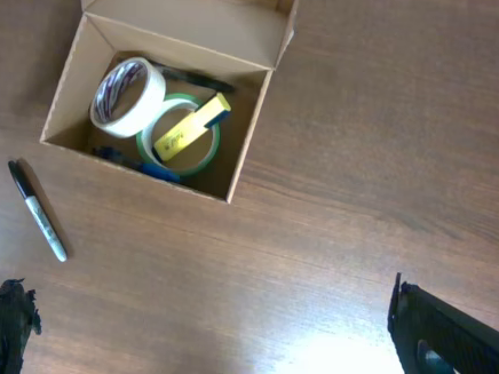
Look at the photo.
Is the horizontal gap from the pale tape roll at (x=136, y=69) to the right edge bigger than half the image width?
Yes
If the pale tape roll were slid straight up to the top edge of the photo, would it still be in the right half?
No
